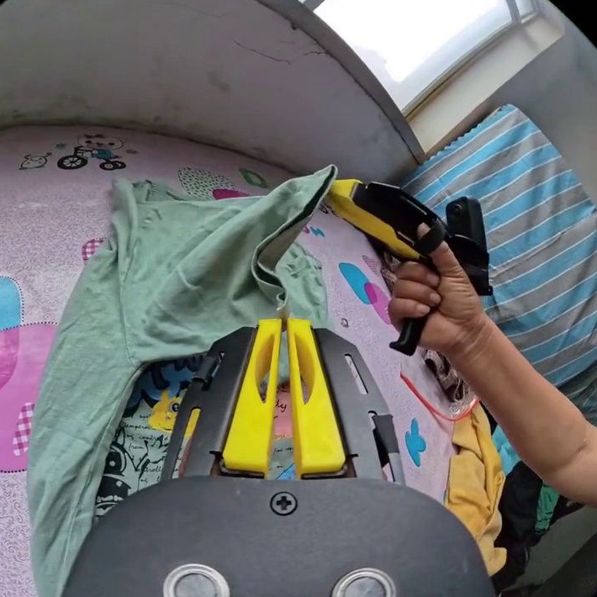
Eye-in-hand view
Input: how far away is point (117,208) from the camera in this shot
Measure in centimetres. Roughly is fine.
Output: It's 26 centimetres away.
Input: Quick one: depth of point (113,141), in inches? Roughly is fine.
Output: It's 15 inches away.
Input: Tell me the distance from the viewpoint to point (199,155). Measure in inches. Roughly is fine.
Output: Point (199,155) sits about 21 inches away.
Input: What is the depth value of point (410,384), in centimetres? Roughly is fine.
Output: It's 52 centimetres away.
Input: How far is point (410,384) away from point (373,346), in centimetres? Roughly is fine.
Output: Straight line: 15 centimetres.
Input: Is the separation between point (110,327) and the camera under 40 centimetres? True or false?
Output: True
